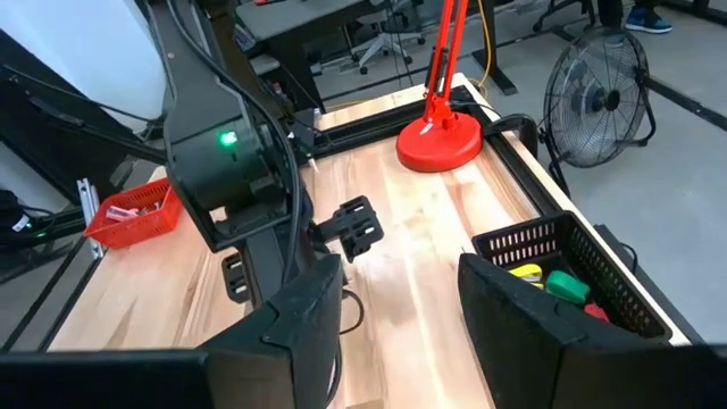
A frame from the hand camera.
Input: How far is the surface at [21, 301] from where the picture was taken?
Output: 84.2 in
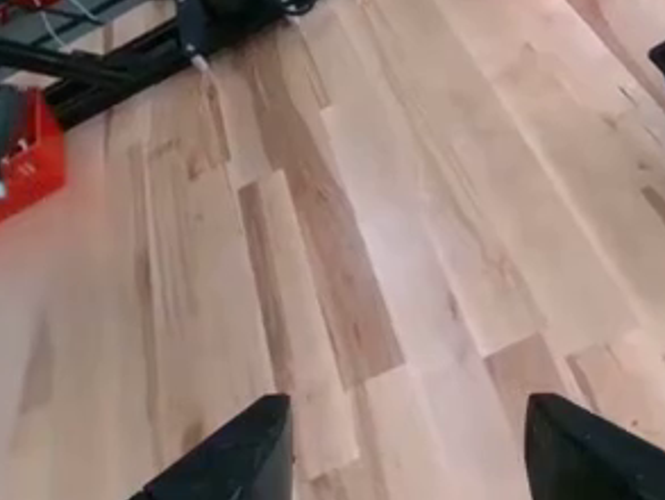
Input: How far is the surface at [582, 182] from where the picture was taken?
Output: 19.2 in
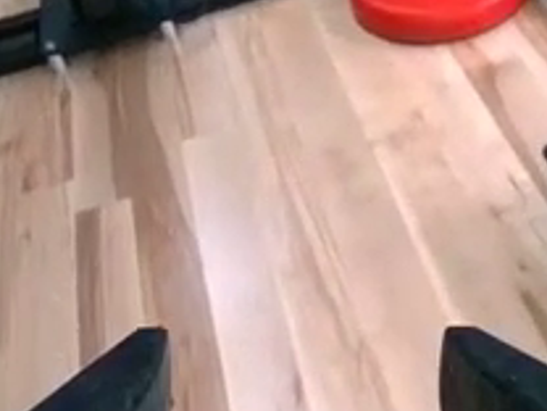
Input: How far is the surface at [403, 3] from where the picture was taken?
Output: 27.3 in
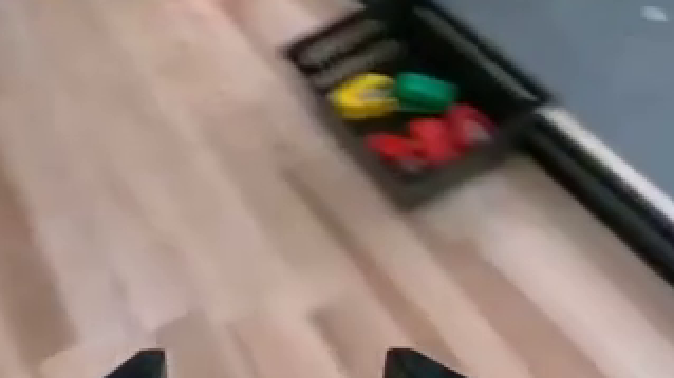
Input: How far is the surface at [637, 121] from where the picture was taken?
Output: 63.5 in
